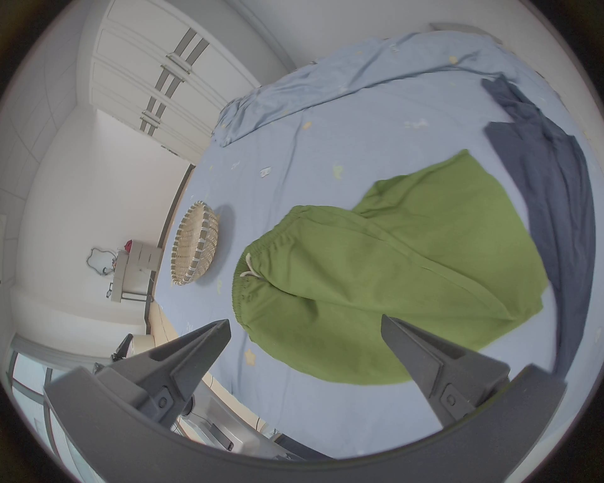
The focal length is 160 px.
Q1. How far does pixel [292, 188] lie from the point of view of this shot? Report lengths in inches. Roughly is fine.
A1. Approximately 15 in.

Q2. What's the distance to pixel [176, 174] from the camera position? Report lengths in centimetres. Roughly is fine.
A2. Approximately 256 cm.

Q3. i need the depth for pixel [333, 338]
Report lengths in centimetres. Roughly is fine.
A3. Approximately 22 cm.

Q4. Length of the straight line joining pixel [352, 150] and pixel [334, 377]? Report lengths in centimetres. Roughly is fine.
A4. Approximately 41 cm.

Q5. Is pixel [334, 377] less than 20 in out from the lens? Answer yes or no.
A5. Yes.

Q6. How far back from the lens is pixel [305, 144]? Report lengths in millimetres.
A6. Approximately 403 mm.

